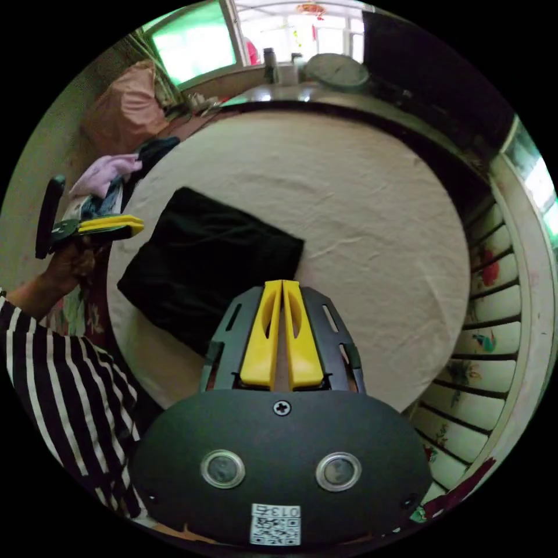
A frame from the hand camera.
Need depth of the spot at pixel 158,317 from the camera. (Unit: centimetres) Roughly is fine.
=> 26 centimetres
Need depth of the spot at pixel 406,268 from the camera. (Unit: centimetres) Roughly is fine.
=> 26 centimetres
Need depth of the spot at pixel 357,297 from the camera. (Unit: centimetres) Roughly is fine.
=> 25 centimetres
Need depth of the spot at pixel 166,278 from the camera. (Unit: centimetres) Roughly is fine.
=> 28 centimetres
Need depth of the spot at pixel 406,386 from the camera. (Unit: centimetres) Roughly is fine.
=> 20 centimetres
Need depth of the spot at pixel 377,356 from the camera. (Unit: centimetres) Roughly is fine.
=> 22 centimetres
